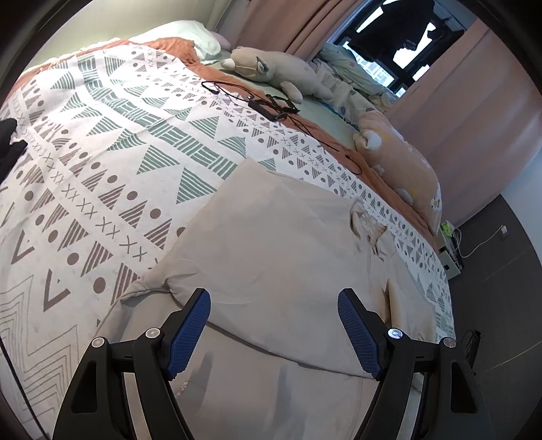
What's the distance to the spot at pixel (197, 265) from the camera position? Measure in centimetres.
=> Looks like 21.8 cm.
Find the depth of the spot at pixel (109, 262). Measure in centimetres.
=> Roughly 17.2 cm from the viewpoint.
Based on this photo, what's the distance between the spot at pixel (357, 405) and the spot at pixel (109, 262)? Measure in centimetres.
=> It's about 38.4 cm.
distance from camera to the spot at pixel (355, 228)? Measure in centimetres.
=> The depth is 43.8 cm.
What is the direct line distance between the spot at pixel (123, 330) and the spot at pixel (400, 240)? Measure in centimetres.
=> approx 71.1 cm
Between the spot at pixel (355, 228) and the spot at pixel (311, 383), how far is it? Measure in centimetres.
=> They're about 33.2 cm apart.
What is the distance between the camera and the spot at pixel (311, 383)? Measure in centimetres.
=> 21.3 cm, roughly.
